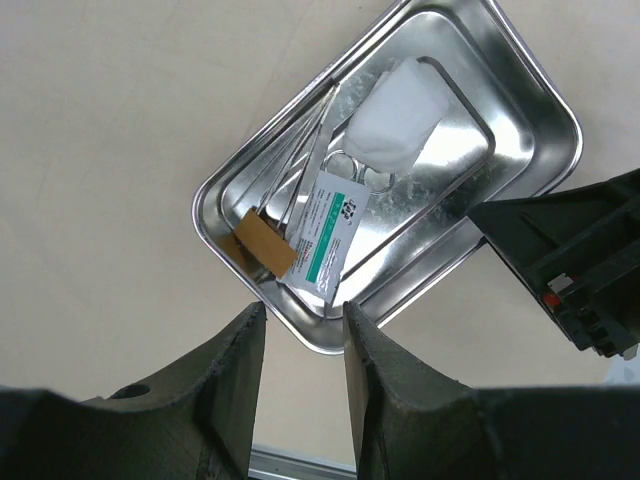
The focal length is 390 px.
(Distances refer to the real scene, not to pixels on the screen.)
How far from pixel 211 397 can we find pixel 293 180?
0.793ft

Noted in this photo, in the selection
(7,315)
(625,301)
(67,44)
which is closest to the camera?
(625,301)

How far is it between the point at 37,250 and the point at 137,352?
0.115 m

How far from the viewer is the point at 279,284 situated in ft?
1.044

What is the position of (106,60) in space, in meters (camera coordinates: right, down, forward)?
(-0.159, -0.132, 0.278)

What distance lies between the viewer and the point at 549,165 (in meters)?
0.288

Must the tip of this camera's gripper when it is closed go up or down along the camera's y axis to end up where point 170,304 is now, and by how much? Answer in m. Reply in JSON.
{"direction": "down", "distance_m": 0.026}

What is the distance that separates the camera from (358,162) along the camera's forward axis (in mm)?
297

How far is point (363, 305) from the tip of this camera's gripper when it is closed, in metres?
0.183

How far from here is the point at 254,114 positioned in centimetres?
28.8

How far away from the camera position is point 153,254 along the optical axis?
312 millimetres

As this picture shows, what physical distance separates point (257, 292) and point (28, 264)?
194mm

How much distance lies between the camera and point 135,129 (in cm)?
28.9

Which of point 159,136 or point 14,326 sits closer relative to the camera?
point 159,136

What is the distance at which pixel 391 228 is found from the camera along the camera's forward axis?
310 millimetres

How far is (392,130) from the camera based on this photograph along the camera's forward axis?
11.48 inches

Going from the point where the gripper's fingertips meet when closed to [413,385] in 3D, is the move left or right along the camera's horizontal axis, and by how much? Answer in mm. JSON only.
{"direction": "right", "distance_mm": 25}

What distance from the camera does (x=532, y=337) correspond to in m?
0.336

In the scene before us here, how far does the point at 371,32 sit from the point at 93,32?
7.72 inches

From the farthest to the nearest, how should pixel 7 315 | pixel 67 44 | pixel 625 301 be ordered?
pixel 7 315, pixel 67 44, pixel 625 301

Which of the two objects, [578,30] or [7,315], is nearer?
[578,30]

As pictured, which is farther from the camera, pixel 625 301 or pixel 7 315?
pixel 7 315

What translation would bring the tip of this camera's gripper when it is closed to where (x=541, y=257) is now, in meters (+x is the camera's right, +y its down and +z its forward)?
(0.119, -0.017, 0.051)

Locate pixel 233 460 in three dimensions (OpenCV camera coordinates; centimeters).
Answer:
(-2.1, 5.0, 8.8)

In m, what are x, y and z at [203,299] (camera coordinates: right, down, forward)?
(-0.102, 0.046, 0.322)

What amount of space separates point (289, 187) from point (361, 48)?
113mm

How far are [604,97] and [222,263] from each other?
319 mm
